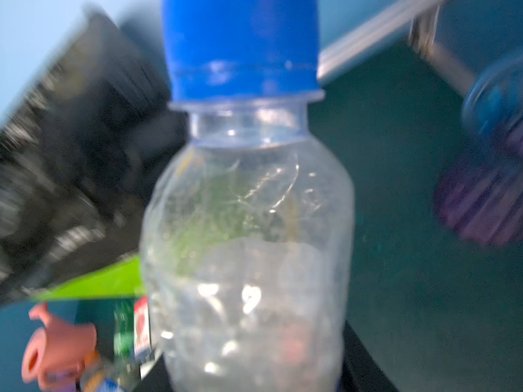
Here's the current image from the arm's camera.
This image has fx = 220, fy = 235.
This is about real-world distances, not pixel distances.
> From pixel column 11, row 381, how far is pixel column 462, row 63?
Straight line: 48.3 inches.
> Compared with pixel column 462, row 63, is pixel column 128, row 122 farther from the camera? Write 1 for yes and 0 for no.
0
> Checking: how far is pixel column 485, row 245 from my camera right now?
It's roughly 12.0 inches from the lens.
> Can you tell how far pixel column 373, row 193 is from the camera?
That's 15.5 inches.
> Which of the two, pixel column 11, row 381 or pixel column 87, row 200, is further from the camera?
Pixel column 11, row 381 is farther.
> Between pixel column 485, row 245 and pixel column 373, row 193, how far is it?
Estimated: 5.9 inches.
